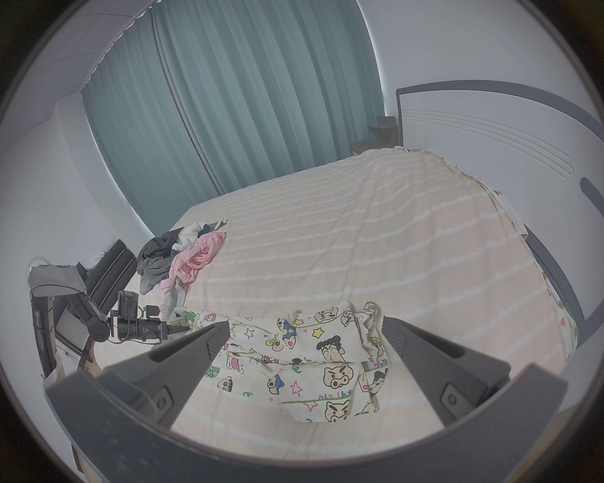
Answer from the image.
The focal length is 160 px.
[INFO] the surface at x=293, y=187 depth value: 0.974 meters
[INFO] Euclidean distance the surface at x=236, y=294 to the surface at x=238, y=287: 0.025 meters
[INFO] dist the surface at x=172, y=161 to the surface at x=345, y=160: 1.737 meters
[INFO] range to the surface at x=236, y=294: 0.452 meters
